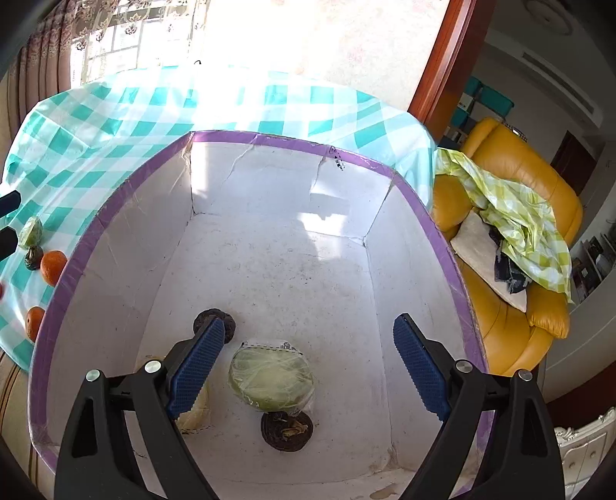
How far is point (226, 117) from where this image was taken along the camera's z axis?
1.586ft

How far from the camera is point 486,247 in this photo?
2.451ft

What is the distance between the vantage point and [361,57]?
1.934 ft

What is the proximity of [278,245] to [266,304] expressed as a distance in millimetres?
81

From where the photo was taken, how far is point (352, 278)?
278 millimetres

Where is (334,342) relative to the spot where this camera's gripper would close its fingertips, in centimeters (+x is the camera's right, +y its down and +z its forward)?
(2.3, 4.9, 9.2)

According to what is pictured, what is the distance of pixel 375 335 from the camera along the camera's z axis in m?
0.235

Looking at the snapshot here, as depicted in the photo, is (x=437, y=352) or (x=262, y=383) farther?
(x=262, y=383)

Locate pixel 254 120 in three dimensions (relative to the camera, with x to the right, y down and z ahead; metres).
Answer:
(-0.130, -0.315, 0.481)

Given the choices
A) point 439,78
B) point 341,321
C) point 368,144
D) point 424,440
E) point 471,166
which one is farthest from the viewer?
point 471,166

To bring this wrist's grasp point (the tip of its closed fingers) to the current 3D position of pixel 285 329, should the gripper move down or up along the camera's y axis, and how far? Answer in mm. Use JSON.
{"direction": "down", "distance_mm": 34}

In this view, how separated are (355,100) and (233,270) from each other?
49.2 centimetres

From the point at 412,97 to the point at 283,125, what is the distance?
41.7cm

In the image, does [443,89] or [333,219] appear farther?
[443,89]

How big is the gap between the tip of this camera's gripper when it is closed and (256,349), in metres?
0.070

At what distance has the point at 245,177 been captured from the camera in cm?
26.1

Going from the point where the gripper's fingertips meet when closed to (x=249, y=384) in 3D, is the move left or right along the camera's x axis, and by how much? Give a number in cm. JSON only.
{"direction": "left", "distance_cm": 4.0}

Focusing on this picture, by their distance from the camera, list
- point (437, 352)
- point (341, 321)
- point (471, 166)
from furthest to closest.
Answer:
1. point (471, 166)
2. point (341, 321)
3. point (437, 352)

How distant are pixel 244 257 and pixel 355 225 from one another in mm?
149

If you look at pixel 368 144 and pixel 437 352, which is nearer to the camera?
pixel 437 352

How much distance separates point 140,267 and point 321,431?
214 millimetres

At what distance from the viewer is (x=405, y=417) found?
0.516 feet

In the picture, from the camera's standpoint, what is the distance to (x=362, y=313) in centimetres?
25.0

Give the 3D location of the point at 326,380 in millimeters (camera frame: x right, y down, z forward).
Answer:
(15, 114, 193)

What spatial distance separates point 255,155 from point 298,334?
0.195 meters

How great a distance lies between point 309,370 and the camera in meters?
0.166

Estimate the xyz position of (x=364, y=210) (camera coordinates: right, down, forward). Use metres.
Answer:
(0.069, -0.057, 0.292)
